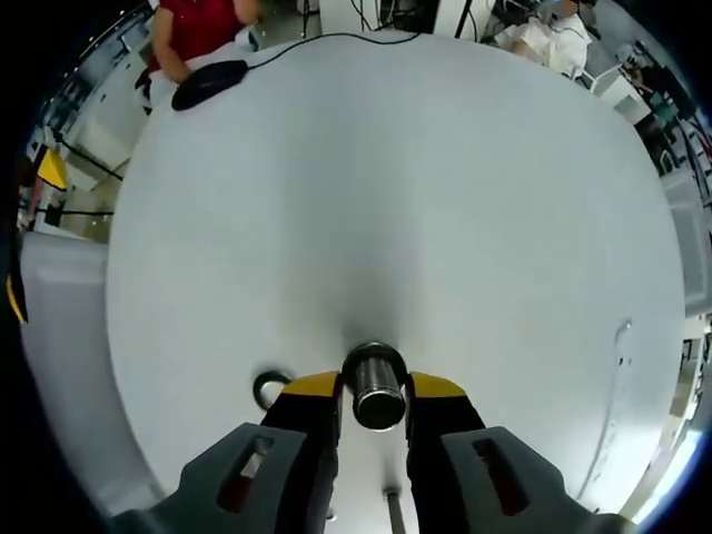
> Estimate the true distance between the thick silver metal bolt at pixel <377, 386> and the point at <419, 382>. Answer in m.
0.024 m
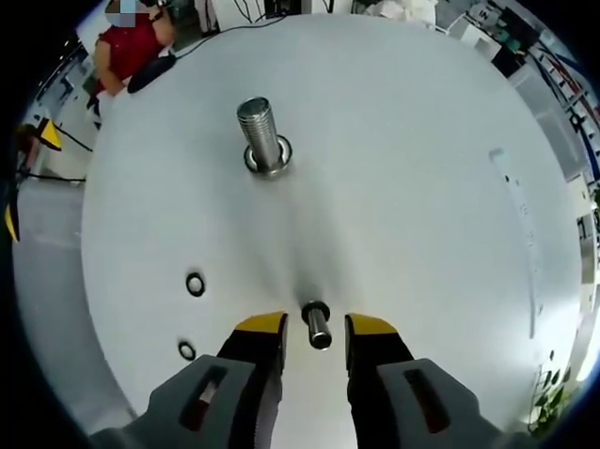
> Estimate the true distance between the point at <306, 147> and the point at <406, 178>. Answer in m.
0.091 m
